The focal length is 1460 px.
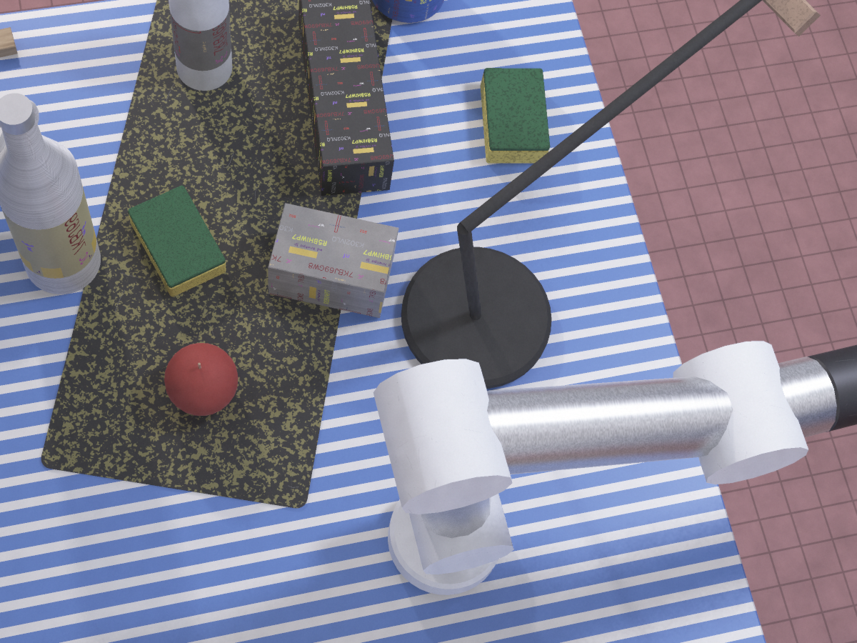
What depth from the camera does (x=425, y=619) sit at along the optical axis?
1.387 m

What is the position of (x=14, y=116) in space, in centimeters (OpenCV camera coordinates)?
(-34.2, -16.9, 120.8)

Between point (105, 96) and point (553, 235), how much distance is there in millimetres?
501

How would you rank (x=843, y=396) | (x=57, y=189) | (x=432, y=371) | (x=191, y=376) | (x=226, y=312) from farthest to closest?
(x=226, y=312), (x=191, y=376), (x=57, y=189), (x=843, y=396), (x=432, y=371)

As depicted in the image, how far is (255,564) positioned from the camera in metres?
1.392

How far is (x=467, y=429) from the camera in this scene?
41.32 inches

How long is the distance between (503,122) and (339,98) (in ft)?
0.586

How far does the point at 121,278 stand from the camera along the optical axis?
1487 mm

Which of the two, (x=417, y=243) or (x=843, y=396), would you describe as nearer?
(x=843, y=396)

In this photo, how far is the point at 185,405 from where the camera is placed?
139.7cm

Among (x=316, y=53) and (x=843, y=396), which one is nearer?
(x=843, y=396)

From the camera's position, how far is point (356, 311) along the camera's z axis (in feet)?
4.898

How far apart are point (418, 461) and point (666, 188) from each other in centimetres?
151.1

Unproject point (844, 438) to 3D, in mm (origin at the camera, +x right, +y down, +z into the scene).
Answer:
(660, 185, 2323)

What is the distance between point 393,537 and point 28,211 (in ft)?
1.470

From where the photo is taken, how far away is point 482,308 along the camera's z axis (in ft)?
4.903

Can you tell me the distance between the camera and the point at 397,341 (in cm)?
149.1
